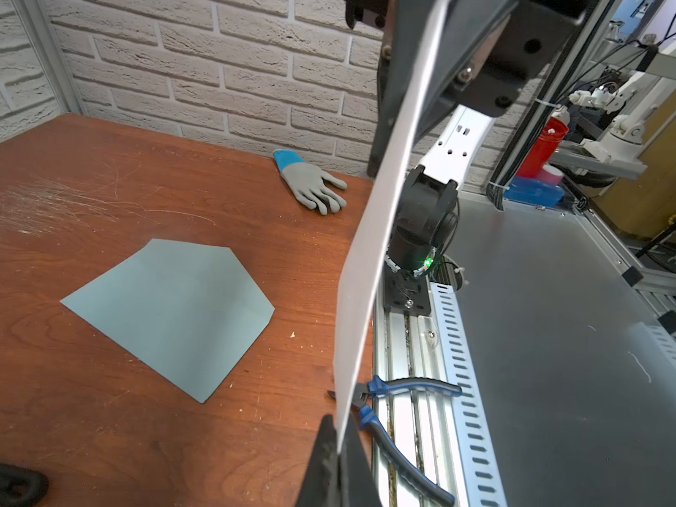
range to point (134, 167): 55.3 cm.
farther of point (148, 305) and point (70, 412): Point (148, 305).
depth at point (507, 430): 32.8 cm.
point (79, 182) range from camera: 49.8 cm.
measured depth of point (252, 421): 28.9 cm.
depth of point (333, 115): 65.9 cm.
measured distance point (79, 182) to point (252, 421): 49.9 cm.
